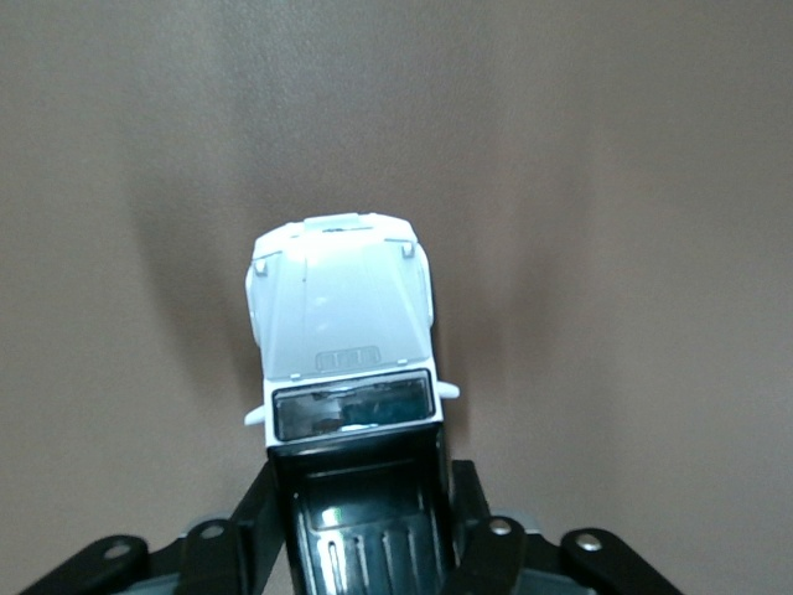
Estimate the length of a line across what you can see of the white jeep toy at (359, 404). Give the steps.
Actual size ~ 4.6 cm
Endpoints: (264, 404), (440, 404)
Size in the image = 440 - 264 = 176 px
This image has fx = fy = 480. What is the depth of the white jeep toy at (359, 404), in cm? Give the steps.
Depth = focal length * actual size / size in the image = 480 * 4.6 / 176 = 12.5 cm
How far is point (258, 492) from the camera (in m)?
0.137
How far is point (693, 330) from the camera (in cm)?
17.4
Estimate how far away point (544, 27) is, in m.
0.149
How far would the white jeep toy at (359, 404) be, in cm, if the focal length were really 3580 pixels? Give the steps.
Depth = focal length * actual size / size in the image = 3580 * 4.6 / 176 = 93.6 cm
